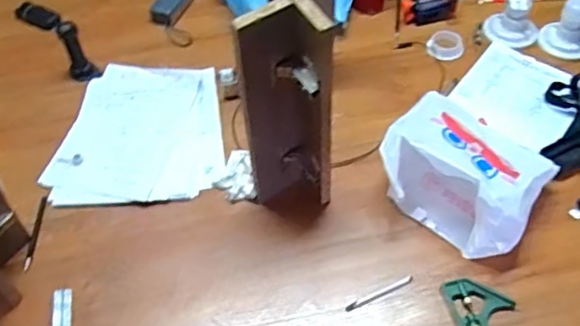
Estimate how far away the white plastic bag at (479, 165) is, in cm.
97.3
